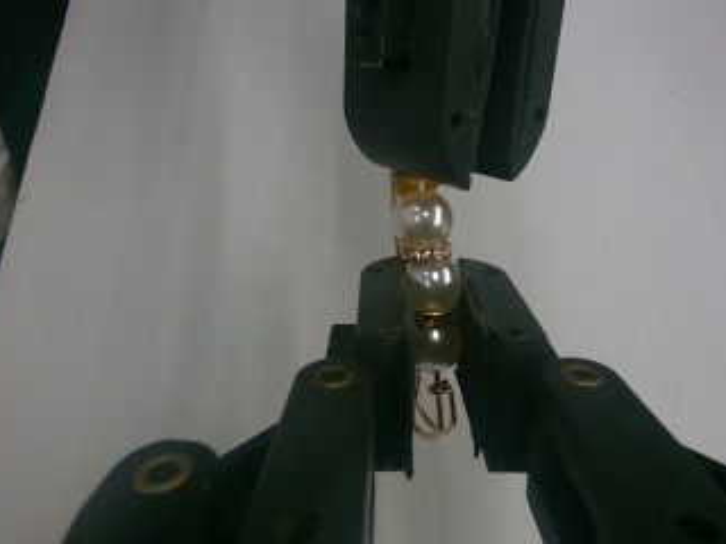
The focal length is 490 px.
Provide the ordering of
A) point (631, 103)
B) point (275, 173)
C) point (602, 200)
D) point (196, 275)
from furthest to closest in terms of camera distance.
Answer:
point (631, 103)
point (602, 200)
point (275, 173)
point (196, 275)

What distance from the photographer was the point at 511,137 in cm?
8.4

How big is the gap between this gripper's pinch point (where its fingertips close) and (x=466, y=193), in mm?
97

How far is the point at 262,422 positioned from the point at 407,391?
78 mm

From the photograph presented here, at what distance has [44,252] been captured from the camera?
133 mm

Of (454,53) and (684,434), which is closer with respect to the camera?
(454,53)

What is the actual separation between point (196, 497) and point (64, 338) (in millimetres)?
97

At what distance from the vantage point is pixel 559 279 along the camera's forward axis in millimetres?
201

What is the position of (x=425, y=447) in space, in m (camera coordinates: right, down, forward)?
(0.020, 0.055, 0.154)

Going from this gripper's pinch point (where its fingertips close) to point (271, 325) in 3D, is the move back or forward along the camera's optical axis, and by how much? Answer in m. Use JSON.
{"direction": "forward", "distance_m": 0.037}

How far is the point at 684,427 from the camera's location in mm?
199

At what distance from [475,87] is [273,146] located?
10.8cm

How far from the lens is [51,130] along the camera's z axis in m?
0.144

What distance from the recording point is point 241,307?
0.485 ft

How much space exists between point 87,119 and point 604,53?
0.266 meters

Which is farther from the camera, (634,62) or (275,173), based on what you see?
(634,62)

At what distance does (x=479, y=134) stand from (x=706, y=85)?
31.9 cm

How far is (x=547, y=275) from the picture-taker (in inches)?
7.84

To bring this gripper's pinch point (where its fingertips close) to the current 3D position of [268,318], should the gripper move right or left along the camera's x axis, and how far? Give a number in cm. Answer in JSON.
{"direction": "left", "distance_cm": 4.2}

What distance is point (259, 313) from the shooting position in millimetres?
149

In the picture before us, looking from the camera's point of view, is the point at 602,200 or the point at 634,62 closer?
the point at 602,200

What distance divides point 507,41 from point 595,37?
0.814 feet

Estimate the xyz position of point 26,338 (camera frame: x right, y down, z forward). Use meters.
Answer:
(-0.083, 0.017, 0.125)

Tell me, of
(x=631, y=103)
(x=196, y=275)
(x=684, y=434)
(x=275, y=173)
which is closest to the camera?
(x=196, y=275)

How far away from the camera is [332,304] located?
159 mm

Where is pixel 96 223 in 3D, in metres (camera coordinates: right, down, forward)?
(-0.074, -0.014, 0.141)

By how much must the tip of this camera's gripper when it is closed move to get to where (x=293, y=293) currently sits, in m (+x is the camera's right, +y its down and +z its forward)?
(-0.036, 0.000, 0.044)
